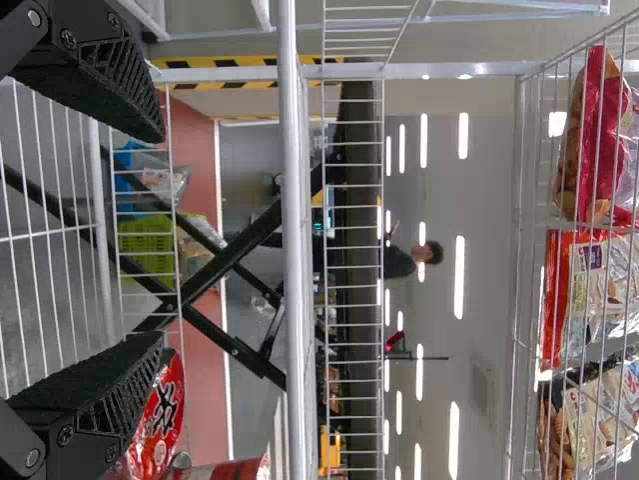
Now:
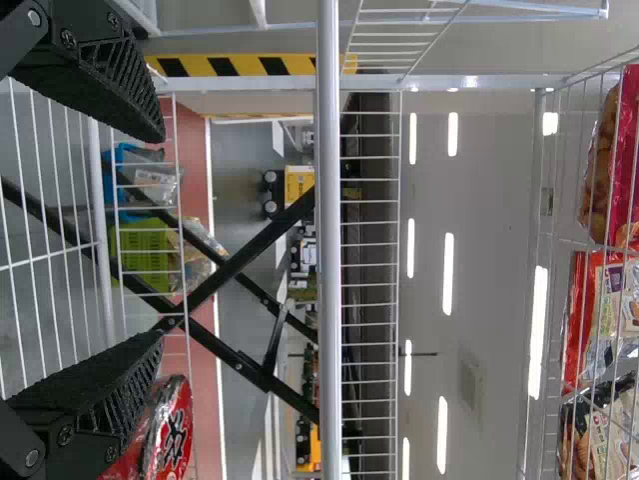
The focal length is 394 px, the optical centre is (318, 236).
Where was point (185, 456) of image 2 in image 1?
[175, 428]
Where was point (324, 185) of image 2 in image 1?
[284, 150]
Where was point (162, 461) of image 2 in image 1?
[151, 428]
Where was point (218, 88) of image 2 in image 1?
[209, 79]
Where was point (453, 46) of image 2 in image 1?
[456, 45]
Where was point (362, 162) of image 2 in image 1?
[347, 148]
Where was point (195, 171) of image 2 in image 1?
[203, 172]
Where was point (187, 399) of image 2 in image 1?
[178, 374]
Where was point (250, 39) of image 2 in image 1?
[255, 41]
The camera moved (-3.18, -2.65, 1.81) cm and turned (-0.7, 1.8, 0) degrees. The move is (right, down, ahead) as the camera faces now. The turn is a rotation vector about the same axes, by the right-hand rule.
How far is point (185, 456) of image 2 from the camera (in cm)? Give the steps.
Same point in image 1: (175, 428)
Lens distortion: small
Corrected for the turn = (175, 428) rotated by (0.7, -1.8, 0) degrees = (162, 424)
Parallax in y = 424 - 456 = -32 px
Pixels from centre = 424 - 236 = 188 px
Depth = (focal length * move down - pixels from centre * move ahead) / parallax = (394 * (-2.65) - 188 * 1.81) / (-32) = (-1044.1 - 340.28) / (-32) = -1384.38 / (-32) = 43.3 cm
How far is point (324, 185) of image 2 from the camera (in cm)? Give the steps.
Same point in image 1: (284, 150)
Lens distortion: small
Corrected for the turn = (284, 150) rotated by (0.7, -1.8, 0) degrees = (271, 145)
Parallax in x = 271 - 324 = -53 px
Pixels from centre = 271 - 318 = -47 px
Depth = (focal length * move right - pixels from centre * move ahead) / parallax = (394 * (-3.18) - (-47) * 1.81) / (-53) = (-1252.92 - (-85.07)) / (-53) = -1167.85 / (-53) = 22.0 cm
